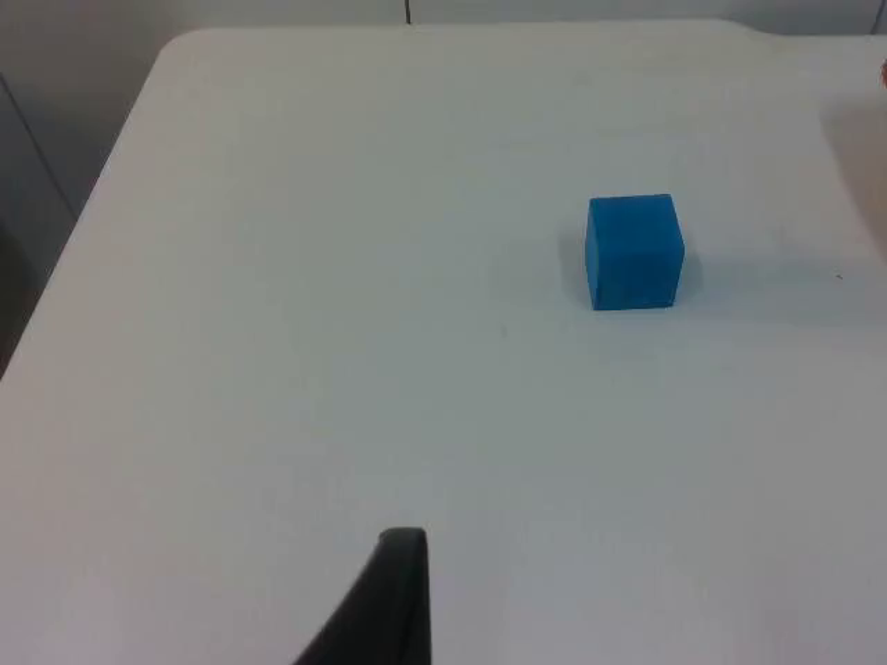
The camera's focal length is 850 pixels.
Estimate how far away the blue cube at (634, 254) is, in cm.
50.5
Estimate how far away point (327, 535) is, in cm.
42.6
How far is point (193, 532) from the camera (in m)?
0.430
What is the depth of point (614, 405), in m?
0.474
